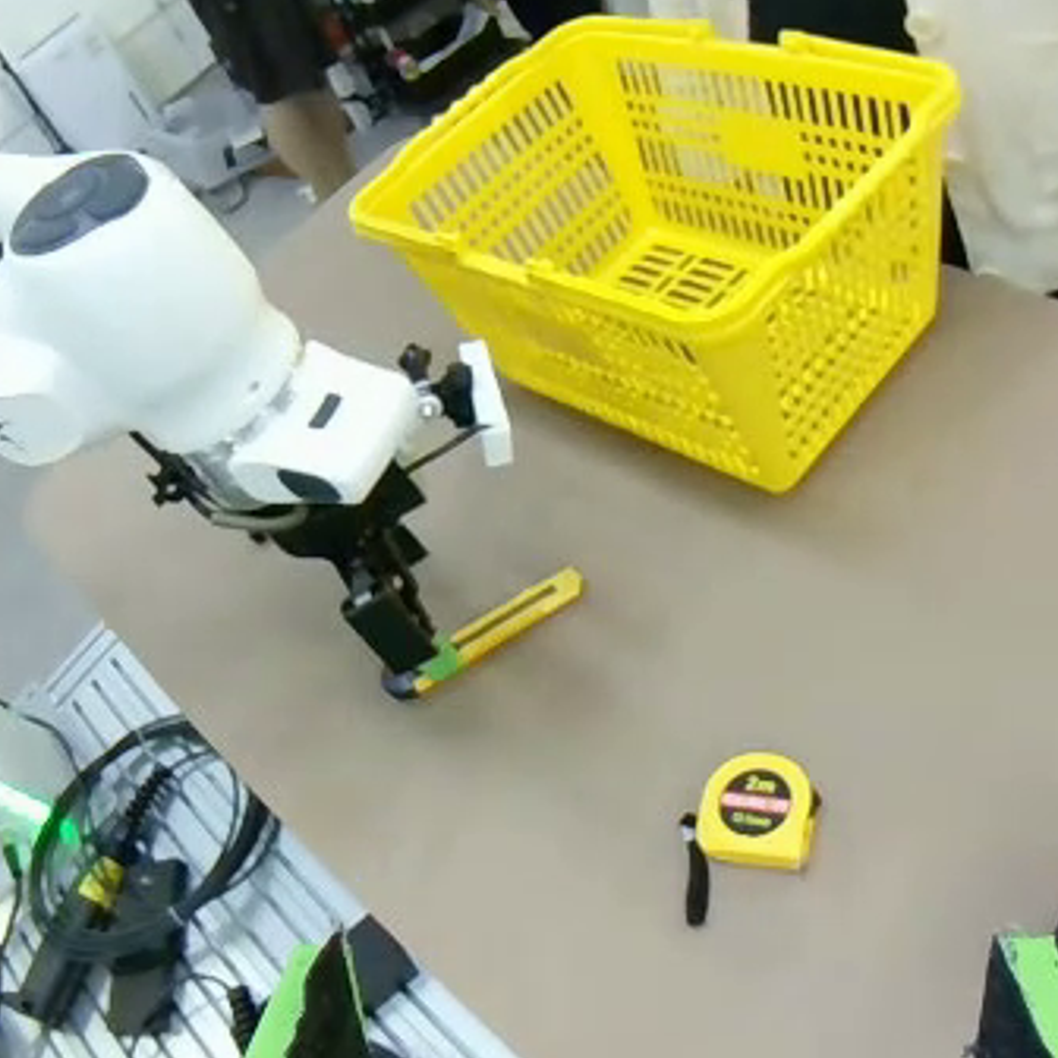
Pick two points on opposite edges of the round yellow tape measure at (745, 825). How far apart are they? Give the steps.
True span ≈ 7.4 cm
Edge pixels: (691, 855), (812, 788)
Span in pixels = sqrt((812 - 691)^2 + (855 - 788)^2) = 138 px
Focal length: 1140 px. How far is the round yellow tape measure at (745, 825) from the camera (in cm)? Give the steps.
Depth = focal length * true span / span in pixels = 1140 * 7.4 / 138 = 61.1 cm
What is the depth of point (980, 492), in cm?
67.6
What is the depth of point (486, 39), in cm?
300.5
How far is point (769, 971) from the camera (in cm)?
55.4
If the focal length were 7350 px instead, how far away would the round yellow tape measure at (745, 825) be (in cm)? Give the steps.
Depth = focal length * true span / span in pixels = 7350 * 7.4 / 138 = 394.1 cm
